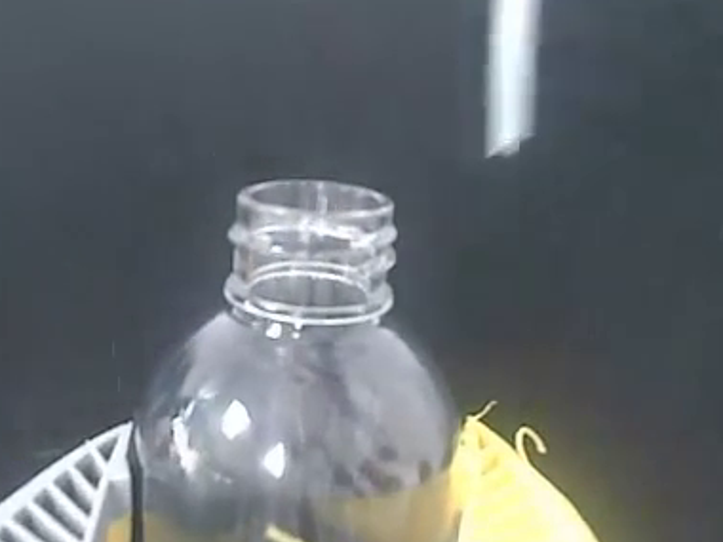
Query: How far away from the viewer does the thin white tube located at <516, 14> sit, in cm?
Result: About 44.0 cm.
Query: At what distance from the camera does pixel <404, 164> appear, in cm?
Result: About 37.0 cm.
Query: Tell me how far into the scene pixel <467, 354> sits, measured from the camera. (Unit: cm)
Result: About 30.3 cm.
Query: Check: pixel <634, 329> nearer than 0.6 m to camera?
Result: Yes.
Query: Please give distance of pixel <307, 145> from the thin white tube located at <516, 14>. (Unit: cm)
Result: About 13.3 cm.
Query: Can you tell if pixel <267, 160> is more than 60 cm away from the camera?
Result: No.
